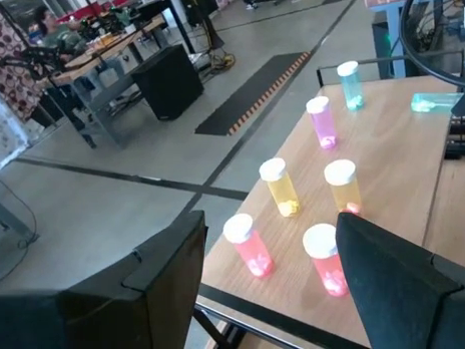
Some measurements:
> If the pink-lilac bottle at (318,106) were pushed toward the left edge of the photo, would it get horizontally farther from the pink bottle at (242,235)?
no
> In the picture, if the pale blue-green bottle at (349,68) slid a little to the right, would the sideways gap between the pale blue-green bottle at (349,68) and the yellow bottle at (273,172) widen?
yes
> To line the pink-lilac bottle at (318,106) up vertically with the pink bottle at (242,235) in the picture, must the pink-lilac bottle at (318,106) slide to the left?
yes
